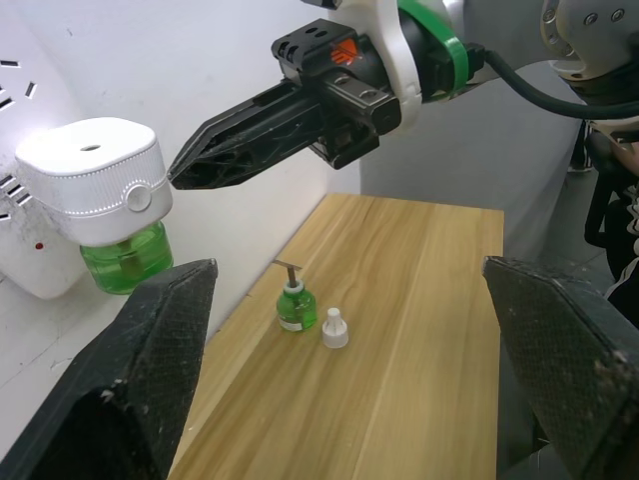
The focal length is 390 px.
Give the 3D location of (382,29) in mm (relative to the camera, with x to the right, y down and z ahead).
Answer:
(28, -89, 170)

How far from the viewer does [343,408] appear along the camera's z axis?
344mm

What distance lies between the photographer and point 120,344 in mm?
63

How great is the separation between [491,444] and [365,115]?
27.8cm

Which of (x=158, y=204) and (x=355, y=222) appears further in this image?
(x=355, y=222)

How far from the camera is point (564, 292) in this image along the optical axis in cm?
7.3

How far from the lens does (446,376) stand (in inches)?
14.16

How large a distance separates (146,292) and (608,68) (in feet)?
0.775

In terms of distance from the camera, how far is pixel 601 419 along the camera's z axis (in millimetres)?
62

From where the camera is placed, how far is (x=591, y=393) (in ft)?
0.211

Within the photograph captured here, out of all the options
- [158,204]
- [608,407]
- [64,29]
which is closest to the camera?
[608,407]

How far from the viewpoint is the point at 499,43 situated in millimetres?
197

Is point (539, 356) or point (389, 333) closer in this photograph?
point (539, 356)

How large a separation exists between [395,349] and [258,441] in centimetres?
15.5

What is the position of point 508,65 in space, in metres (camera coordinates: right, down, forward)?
(0.097, -0.087, 0.201)

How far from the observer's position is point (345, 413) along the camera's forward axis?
340mm

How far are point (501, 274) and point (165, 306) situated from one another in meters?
0.075

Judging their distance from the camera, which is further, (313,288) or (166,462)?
(313,288)

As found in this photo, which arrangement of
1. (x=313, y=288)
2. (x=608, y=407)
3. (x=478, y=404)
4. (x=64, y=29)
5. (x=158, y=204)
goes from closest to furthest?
(x=608, y=407) → (x=158, y=204) → (x=64, y=29) → (x=478, y=404) → (x=313, y=288)

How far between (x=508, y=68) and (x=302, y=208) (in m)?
0.451

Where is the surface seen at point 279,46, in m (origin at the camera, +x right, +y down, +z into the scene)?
(-0.019, -0.090, 0.189)

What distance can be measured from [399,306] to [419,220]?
201 mm

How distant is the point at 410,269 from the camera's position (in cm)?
50.3
